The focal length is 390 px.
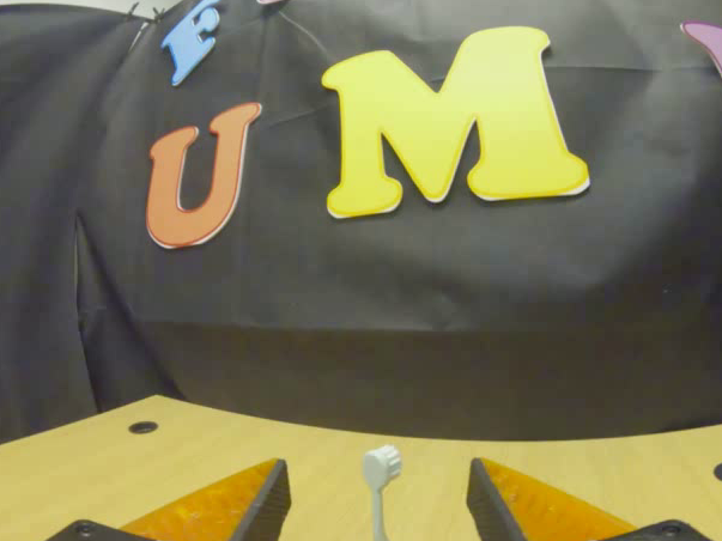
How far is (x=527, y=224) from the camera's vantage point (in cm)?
41.8

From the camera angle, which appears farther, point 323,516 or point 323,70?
point 323,70

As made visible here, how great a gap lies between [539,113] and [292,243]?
40.3 centimetres

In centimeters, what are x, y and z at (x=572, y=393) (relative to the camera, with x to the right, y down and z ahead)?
(25.2, 16.1, 38.5)

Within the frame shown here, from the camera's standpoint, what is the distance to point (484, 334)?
1.402ft

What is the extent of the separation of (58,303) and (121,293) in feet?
0.78

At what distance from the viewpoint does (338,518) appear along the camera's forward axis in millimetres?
301

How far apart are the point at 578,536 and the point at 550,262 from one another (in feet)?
1.25

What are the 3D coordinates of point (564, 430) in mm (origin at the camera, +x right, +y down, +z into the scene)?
(253, 221, 390)

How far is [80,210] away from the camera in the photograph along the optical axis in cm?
81.9

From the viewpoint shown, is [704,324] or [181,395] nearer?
[704,324]

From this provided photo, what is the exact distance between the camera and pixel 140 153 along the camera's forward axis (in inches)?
30.98

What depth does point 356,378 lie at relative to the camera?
1.637 feet

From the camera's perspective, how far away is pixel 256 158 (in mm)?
623

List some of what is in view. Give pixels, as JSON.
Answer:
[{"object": "toothbrush", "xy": [381, 532]}]

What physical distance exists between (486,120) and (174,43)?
3.171 ft

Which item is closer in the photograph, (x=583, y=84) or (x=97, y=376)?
(x=583, y=84)

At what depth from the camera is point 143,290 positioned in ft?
2.31
